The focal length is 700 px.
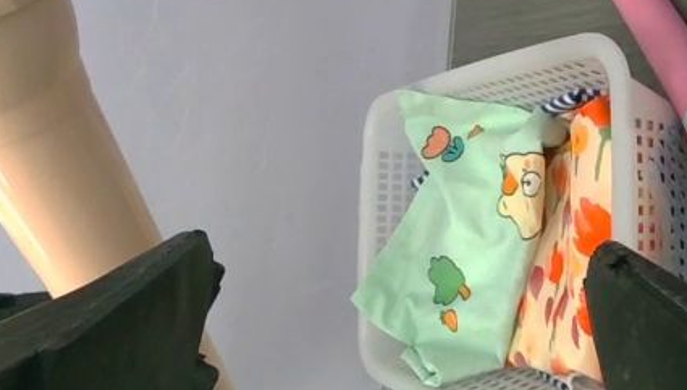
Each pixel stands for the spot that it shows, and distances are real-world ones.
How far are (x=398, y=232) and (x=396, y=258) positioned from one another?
0.03m

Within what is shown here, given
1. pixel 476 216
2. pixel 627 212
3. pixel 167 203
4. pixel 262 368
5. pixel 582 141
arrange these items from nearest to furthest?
pixel 627 212, pixel 582 141, pixel 476 216, pixel 167 203, pixel 262 368

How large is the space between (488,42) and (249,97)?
0.843 feet

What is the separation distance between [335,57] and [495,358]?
1.265 feet

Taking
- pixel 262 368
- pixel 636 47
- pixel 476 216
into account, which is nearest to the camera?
pixel 636 47

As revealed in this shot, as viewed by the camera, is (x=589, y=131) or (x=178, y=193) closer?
(x=589, y=131)

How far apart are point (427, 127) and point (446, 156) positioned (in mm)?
35

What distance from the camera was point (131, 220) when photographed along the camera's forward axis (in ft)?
0.63

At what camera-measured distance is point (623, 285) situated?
0.12 m

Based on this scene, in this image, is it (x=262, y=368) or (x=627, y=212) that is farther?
(x=262, y=368)

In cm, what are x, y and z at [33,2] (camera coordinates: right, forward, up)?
(-6.5, 15.3, 4.1)

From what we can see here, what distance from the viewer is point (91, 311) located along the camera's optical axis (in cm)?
10.5

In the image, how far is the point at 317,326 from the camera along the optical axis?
2.665 ft

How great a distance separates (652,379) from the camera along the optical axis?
0.11 m

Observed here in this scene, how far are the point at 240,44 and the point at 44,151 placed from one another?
589 mm

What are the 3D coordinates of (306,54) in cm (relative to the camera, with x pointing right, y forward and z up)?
(-3.9, 77.0, 15.4)

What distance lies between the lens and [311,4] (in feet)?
2.52

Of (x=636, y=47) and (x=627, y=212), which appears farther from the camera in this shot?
(x=636, y=47)

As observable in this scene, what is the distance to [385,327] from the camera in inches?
25.37

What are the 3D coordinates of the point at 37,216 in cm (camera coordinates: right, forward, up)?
(-7.4, 17.8, -0.5)

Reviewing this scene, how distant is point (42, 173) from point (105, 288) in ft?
0.23

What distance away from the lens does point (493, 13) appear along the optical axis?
67.1 centimetres

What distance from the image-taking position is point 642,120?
0.40m
